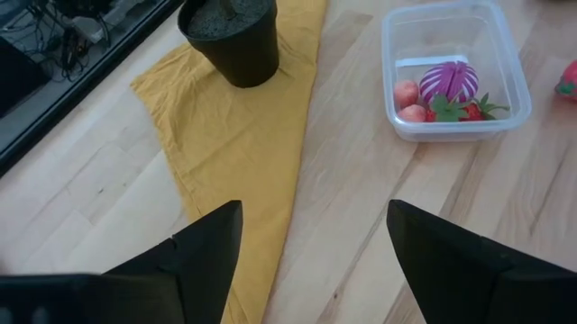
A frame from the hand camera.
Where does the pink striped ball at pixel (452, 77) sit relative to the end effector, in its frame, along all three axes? 150 mm right; 38 mm up; 206 mm forward
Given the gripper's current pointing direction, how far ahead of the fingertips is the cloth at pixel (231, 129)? 268 mm
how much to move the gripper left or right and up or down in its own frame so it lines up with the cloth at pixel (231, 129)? 87 mm left; 29 mm down
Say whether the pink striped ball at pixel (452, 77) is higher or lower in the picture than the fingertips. higher
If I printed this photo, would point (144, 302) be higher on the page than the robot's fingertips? no
